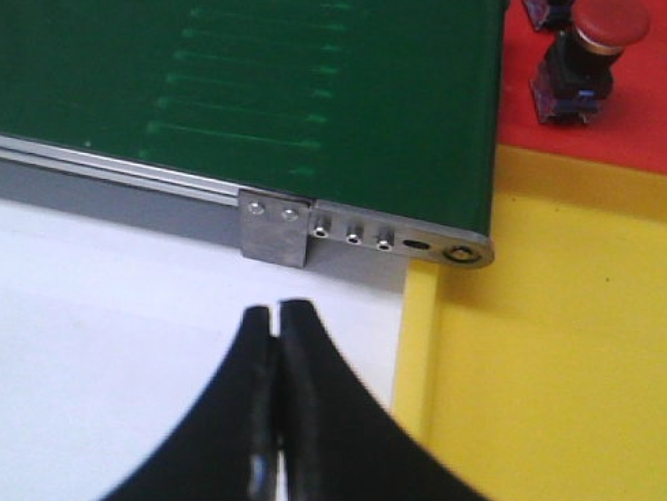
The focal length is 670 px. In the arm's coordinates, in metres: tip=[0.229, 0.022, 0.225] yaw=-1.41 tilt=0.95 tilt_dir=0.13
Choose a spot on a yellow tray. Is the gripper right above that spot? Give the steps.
Yellow tray: pixel (564, 339)
Where the gripper would land: below the picture
Error right in the picture ≈ 0.143 m
Error up in the picture ≈ 0.077 m
Picture right, in the arm's axes = (cos(yaw), sin(yaw)) = (cos(-1.41), sin(-1.41)) = (0.160, -0.987)
Picture up, in the arm's axes = (-sin(yaw), cos(yaw)) = (0.987, 0.160)
Move = error right × picture right + error up × picture up = 0.143 × (0.160, -0.987) + 0.077 × (0.987, 0.160) = (0.099, -0.129) m
Target = tip + move = (0.229, 0.022) + (0.099, -0.129) = (0.328, -0.107) m
Distance to move = √(0.099² + (-0.129)²) = 0.163 m
Lined up (within 0.02 m)? 0.163 ≥ 0.02, so no
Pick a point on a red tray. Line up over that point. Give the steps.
Red tray: pixel (659, 66)
Where the gripper would land: below the picture
Error right in the picture ≈ 0.243 m
Error up in the picture ≈ 0.250 m
Picture right, in the arm's axes = (cos(yaw), sin(yaw)) = (cos(-1.41), sin(-1.41)) = (0.160, -0.987)
Picture up, in the arm's axes = (-sin(yaw), cos(yaw)) = (0.987, 0.160)
Move = error right × picture right + error up × picture up = 0.243 × (0.160, -0.987) + 0.250 × (0.987, 0.160) = (0.286, -0.200) m
Target = tip + move = (0.229, 0.022) + (0.286, -0.200) = (0.515, -0.178) m
Distance to move = √(0.286² + (-0.200)²) = 0.349 m
Lined up before moving (within 0.02 m)? 0.349 ≥ 0.02, so no
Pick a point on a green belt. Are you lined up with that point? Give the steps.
Green belt: pixel (115, 12)
Where the gripper would land: below the picture
Error right in the picture ≈ -0.081 m
Error up in the picture ≈ 0.224 m
Picture right, in the arm's axes = (cos(yaw), sin(yaw)) = (cos(-1.41), sin(-1.41)) = (0.160, -0.987)
Picture up, in the arm's axes = (-sin(yaw), cos(yaw)) = (0.987, 0.160)
Move = error right × picture right + error up × picture up = -0.081 × (0.160, -0.987) + 0.224 × (0.987, 0.160) = (0.208, 0.116) m
Target = tip + move = (0.229, 0.022) + (0.208, 0.116) = (0.437, 0.138) m
Distance to move = √(0.208² + 0.116²) = 0.238 m
Lined up (within 0.02 m)? 0.238 ≥ 0.02, so no
